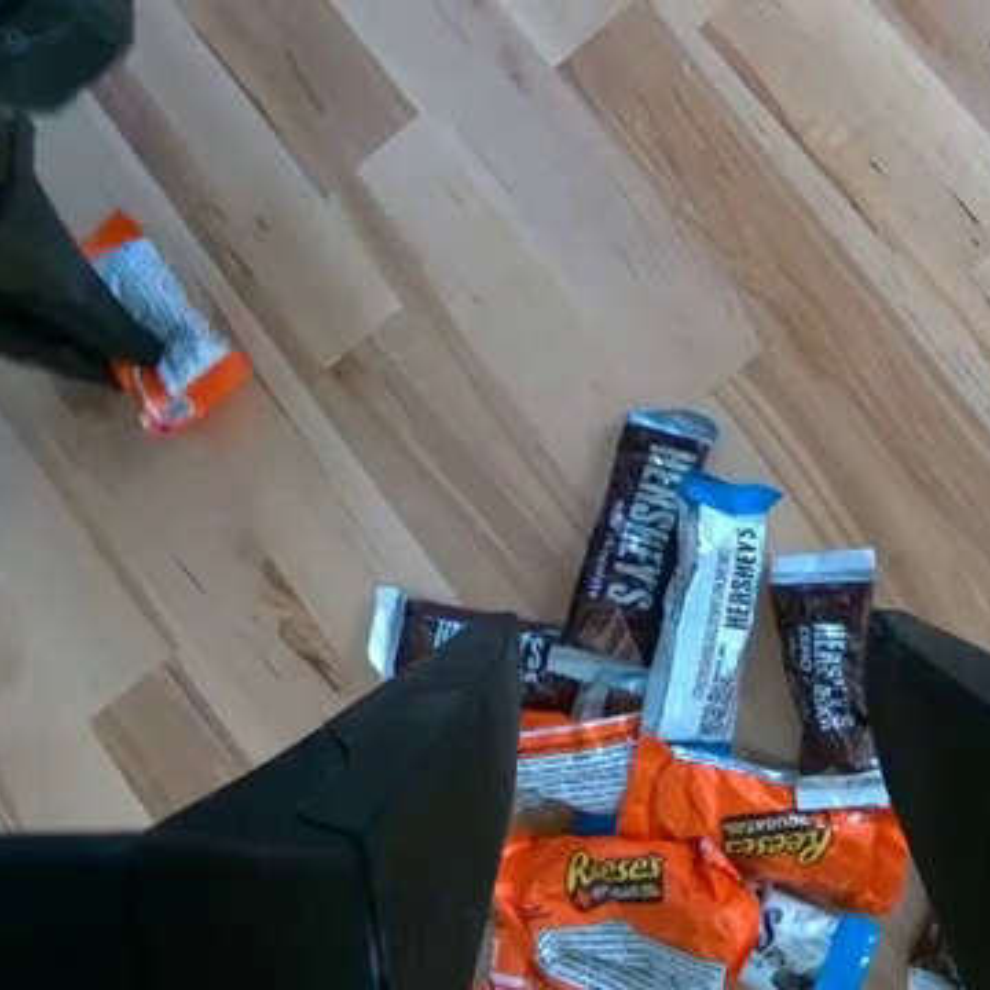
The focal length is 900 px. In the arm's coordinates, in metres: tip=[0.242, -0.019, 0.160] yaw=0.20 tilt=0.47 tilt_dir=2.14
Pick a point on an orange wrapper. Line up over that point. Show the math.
Orange wrapper: at (834, 853)
Where the gripper would land: (755, 604)
Offset right in the picture ≈ 0.023 m
Offset up in the picture ≈ -0.072 m
Picture right, in the arm's axes = (cos(yaw), sin(yaw)) = (cos(0.20), sin(0.20)) = (0.980, 0.199)
Picture up, in the arm's axes = (-sin(yaw), cos(yaw)) = (-0.199, 0.980)
Move = offset right × picture right + offset up × picture up = 0.023 × (0.980, 0.199) + (-0.072) × (-0.199, 0.980) = (0.037, -0.066) m
Goal = tip + move = (0.242, -0.019) + (0.037, -0.066) = (0.279, -0.085) m
Distance to move = √(0.037² + (-0.066)²) = 0.076 m
Lined up before moving (within 0.02 m)? 0.076 ≥ 0.02, so no
